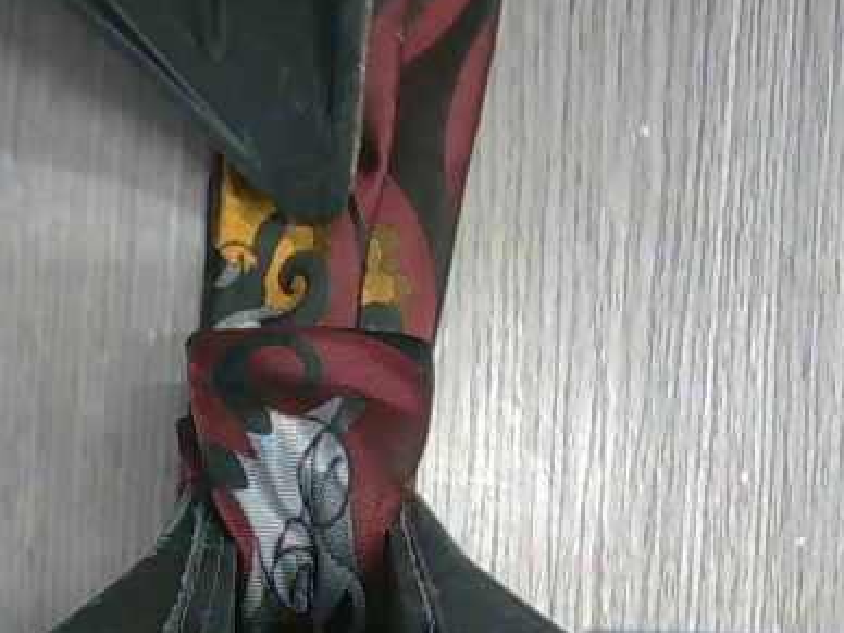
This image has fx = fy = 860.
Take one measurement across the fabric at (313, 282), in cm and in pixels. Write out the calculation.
Actual size ≈ 4.4 cm
Edge pixels: (210, 265), (438, 304)
Size in the image = √((438 − 210)² + (304 − 265)²) = 231 px
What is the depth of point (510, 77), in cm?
17.7
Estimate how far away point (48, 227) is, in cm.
16.7
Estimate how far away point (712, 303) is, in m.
0.179
